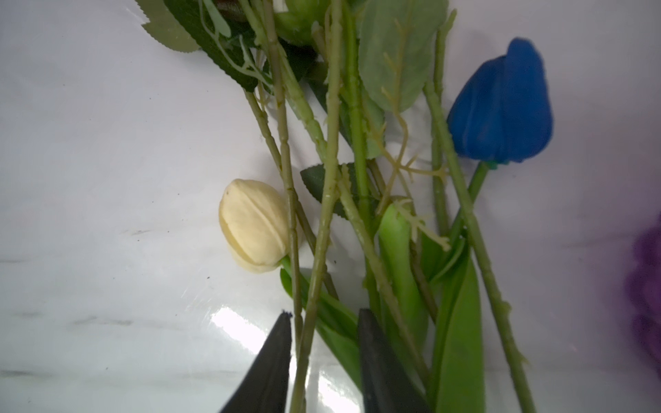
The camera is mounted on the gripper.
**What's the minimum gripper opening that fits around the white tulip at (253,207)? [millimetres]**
approx. 31 mm

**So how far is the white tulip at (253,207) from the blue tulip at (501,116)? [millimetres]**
approx. 102 mm

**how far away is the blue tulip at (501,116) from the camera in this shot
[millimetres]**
approx. 84 mm

